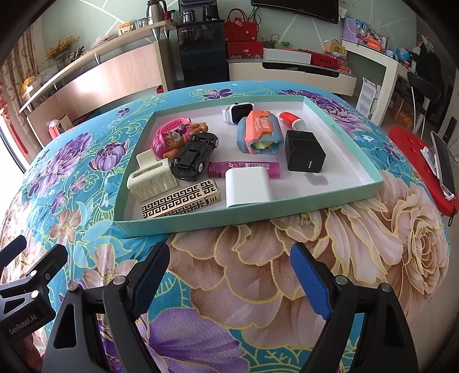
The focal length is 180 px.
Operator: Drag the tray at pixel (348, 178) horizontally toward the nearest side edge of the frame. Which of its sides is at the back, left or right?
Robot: Left.
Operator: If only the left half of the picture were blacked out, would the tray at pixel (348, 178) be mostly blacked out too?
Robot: No.
